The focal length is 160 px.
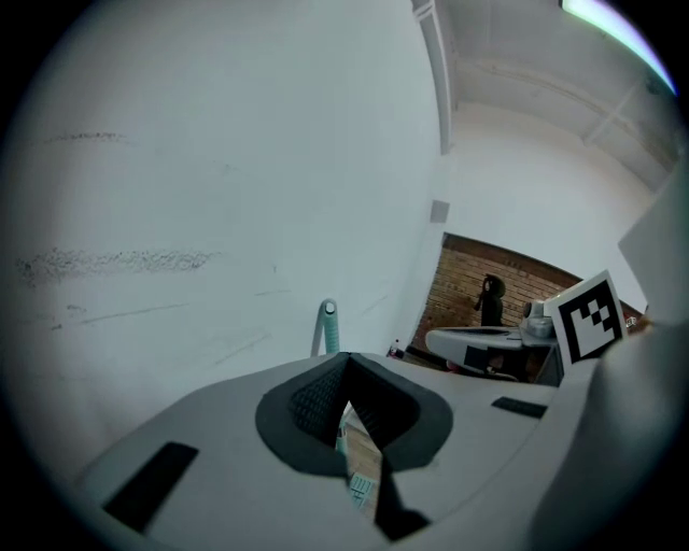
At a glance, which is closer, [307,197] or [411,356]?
[307,197]

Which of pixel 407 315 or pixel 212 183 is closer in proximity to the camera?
pixel 212 183

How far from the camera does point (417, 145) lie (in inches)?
18.76

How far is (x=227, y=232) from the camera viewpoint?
0.11 metres

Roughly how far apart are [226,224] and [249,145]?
66 mm

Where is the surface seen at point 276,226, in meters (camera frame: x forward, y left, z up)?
(0.148, 0.068, 0.047)

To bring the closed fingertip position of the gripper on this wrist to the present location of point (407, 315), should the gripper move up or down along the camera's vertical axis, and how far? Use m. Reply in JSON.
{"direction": "down", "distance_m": 0.372}

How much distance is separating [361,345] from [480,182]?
69.80 inches

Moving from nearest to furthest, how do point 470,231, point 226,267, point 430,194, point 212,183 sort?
point 212,183 → point 226,267 → point 430,194 → point 470,231

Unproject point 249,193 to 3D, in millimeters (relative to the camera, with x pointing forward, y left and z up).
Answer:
(114, 79, 67)

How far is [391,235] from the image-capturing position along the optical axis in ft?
1.55

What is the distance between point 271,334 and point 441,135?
5.274 ft

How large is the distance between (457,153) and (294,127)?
190.8 cm

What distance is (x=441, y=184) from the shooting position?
1254mm

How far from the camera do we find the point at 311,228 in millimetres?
190

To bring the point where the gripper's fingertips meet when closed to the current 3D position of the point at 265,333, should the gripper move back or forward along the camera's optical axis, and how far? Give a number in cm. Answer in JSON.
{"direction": "forward", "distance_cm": 6.2}

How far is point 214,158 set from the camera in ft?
0.27

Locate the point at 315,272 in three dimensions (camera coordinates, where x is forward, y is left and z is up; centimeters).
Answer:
(22.2, 4.1, 0.3)

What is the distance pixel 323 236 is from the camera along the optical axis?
21.3 cm

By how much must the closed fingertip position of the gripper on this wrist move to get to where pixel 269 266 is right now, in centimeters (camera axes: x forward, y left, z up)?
(4.5, 8.5, 6.2)

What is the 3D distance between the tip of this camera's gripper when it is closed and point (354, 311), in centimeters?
28.4

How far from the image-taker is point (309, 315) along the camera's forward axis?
23.9 centimetres

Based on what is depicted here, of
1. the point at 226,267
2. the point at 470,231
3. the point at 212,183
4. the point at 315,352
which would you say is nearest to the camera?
the point at 212,183

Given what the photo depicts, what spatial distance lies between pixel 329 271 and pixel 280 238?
0.358 ft

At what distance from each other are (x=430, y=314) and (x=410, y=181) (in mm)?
1573

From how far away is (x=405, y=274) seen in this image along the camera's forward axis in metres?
0.94
